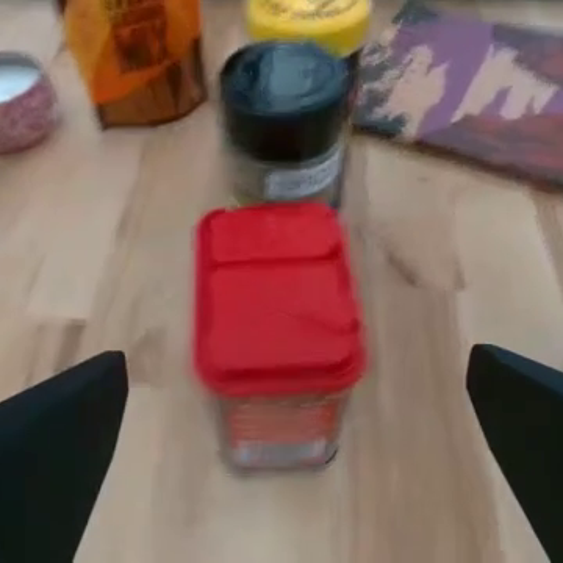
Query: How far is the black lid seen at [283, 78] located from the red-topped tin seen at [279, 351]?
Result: about 9.1cm
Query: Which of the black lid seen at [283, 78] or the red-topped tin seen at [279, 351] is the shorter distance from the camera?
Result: the red-topped tin
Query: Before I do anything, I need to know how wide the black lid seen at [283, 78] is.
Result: about 4.0cm
